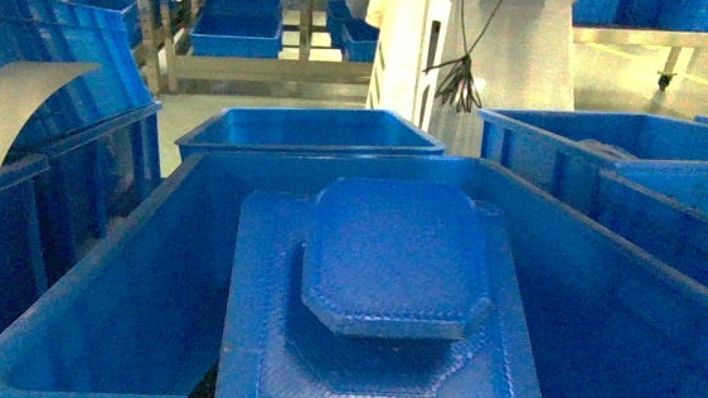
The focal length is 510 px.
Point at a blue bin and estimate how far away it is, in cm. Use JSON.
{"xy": [270, 131], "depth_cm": 96.1}
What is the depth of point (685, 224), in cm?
40.4
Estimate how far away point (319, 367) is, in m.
0.062
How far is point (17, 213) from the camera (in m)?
0.470
